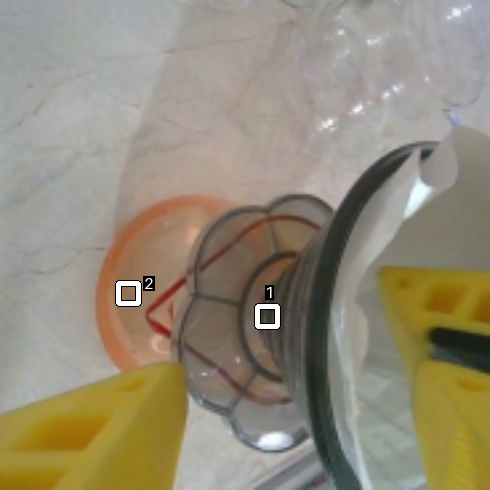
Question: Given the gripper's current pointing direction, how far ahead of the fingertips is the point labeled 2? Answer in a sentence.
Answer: Depth-wise, along the approach, the point labeled 2 lies in front of the fingers by 0.118 m.

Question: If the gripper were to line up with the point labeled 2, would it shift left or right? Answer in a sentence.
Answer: To line up with the point labeled 2, the gripper must shift left.

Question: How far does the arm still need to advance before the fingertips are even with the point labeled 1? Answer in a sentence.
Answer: The approach-axis offset between the TCP and the point labeled 1 is 0.053 m.

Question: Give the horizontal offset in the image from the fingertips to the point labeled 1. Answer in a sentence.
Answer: Taken left-right from the claw, the point labeled 1 is located 0.010 m to the left.

